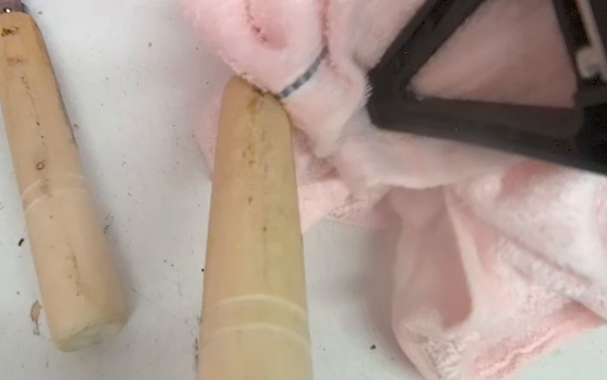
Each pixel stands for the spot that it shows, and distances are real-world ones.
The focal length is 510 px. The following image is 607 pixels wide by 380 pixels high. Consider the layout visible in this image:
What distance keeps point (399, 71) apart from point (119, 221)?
11.3 centimetres

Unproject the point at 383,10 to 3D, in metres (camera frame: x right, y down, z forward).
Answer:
(0.020, -0.044, 0.133)

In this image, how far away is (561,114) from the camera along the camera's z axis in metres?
0.12

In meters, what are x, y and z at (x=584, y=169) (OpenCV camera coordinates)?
(0.057, -0.004, 0.112)

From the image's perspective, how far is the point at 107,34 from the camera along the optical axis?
0.22m

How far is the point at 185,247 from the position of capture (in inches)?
7.28

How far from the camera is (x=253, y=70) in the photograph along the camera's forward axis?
5.71 inches

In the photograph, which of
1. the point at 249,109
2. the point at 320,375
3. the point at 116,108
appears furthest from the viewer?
the point at 116,108

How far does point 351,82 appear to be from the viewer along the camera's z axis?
5.58 inches

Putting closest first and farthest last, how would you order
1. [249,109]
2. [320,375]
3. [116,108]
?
[249,109] < [320,375] < [116,108]

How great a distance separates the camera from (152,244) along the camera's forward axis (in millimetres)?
183

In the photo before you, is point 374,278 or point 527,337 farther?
point 374,278

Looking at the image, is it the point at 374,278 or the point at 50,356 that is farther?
the point at 374,278

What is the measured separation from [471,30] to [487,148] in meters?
0.03

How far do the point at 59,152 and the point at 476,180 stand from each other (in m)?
0.13

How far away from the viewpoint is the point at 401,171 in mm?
151

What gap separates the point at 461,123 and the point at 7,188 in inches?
6.31

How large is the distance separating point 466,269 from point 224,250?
7.5 cm

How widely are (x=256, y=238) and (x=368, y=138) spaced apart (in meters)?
0.06

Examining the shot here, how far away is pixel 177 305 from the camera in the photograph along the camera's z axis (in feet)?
0.58

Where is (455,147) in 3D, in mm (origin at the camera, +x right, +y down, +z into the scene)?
(40, -11, 141)

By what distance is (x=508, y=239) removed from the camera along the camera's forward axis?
142 millimetres

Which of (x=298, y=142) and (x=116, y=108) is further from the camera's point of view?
(x=116, y=108)
